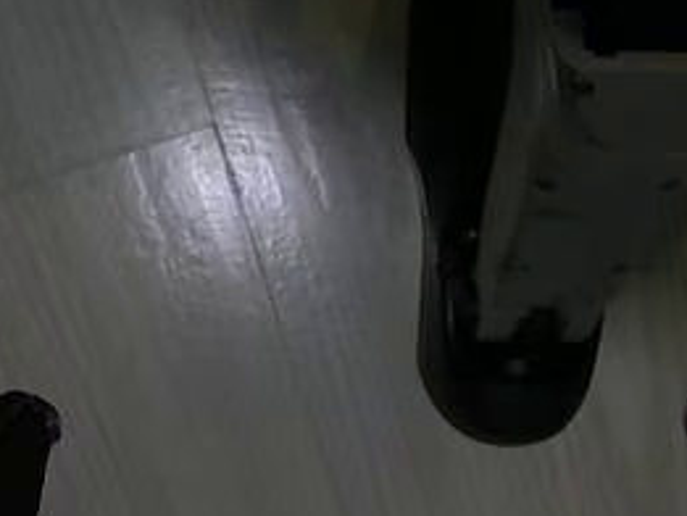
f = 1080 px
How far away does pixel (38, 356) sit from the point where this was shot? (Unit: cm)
44.6
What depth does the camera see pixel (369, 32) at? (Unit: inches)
16.1
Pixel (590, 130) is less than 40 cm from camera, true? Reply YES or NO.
YES
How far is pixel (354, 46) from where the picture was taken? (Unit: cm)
41.2
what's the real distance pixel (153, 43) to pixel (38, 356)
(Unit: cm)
13.9
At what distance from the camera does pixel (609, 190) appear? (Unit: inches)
8.7
